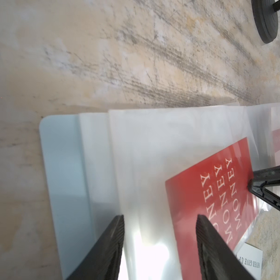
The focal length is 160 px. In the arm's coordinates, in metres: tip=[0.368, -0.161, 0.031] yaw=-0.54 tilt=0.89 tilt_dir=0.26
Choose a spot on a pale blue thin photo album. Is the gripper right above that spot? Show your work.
Pale blue thin photo album: at (61, 169)
Going straight down, the gripper lands at: (149, 219)
Gap right in the picture ≈ -0.051 m
Gap up in the picture ≈ 0.033 m
Picture right, in the arm's axes = (cos(yaw), sin(yaw)) = (cos(-0.54), sin(-0.54)) = (0.858, -0.514)
Picture up, in the arm's axes = (-sin(yaw), cos(yaw)) = (0.514, 0.858)
Move = gap right · picture right + gap up · picture up = -0.051 · (0.858, -0.514) + 0.033 · (0.514, 0.858) = (-0.027, 0.055) m
Goal = tip + move = (0.368, -0.161) + (-0.027, 0.055) = (0.341, -0.106) m
Length of the move = √((-0.027)² + 0.055²) = 0.061 m
Lined up (within 0.02 m)? 0.061 ≥ 0.02, so no
